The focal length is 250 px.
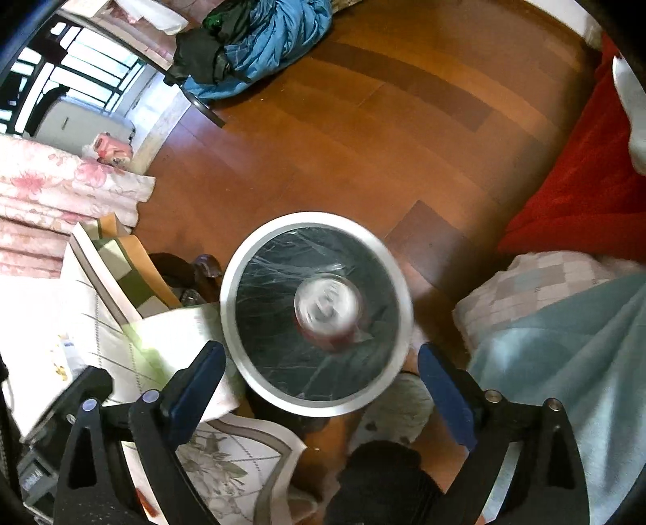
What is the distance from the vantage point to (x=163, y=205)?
827mm

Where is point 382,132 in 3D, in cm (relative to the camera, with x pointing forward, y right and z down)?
(53.1, 15.1, -34.9)

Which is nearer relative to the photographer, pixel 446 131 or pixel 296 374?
pixel 296 374

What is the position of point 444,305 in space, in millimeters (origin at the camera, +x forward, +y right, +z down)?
(469, 255, 65)

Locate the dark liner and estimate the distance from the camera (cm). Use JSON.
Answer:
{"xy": [275, 290], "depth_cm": 39.8}

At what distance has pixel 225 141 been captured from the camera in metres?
0.721

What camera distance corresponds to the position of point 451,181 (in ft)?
1.541

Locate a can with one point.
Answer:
(328, 309)

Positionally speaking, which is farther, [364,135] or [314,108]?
[314,108]

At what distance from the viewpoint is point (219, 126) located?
2.411 feet

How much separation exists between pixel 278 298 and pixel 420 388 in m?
0.329

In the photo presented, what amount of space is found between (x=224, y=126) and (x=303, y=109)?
31.7cm

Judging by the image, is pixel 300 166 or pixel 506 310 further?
pixel 300 166

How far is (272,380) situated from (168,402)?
0.275 m

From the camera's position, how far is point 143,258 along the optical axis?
0.420 m

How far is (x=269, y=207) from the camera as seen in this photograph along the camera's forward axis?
632 mm

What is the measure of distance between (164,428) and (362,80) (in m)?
0.805

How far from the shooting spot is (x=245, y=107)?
70.3 centimetres

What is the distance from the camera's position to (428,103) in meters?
0.486
